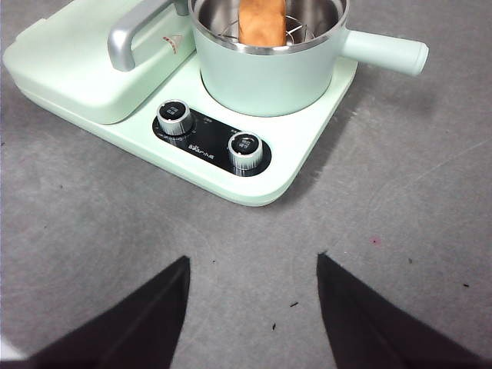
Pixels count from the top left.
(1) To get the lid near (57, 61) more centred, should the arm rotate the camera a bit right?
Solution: No.
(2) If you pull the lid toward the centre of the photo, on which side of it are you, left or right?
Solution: Right.
